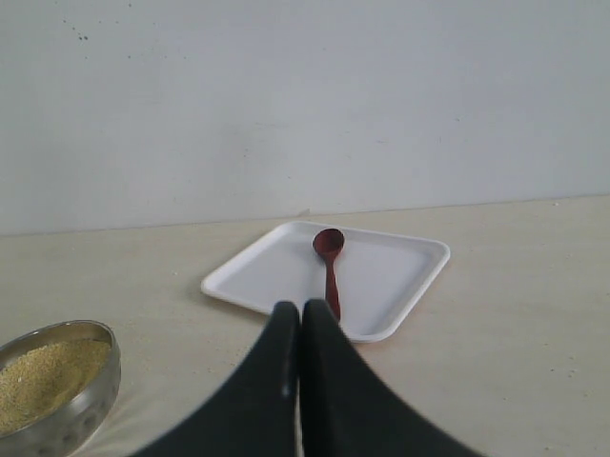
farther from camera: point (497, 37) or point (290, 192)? point (290, 192)
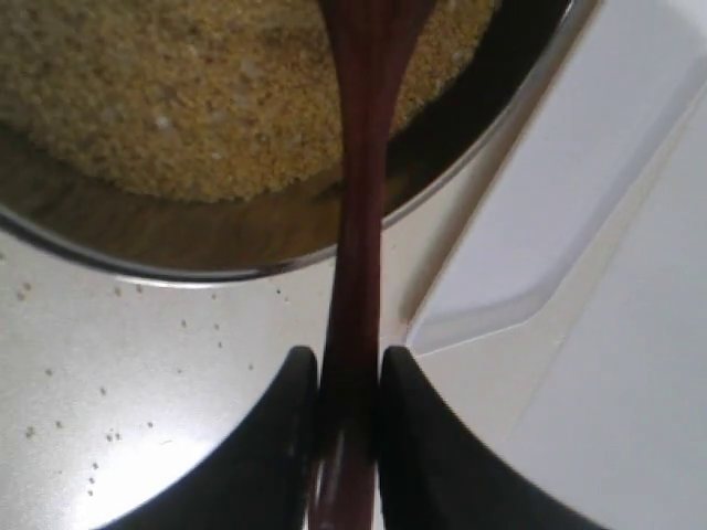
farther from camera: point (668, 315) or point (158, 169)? point (668, 315)
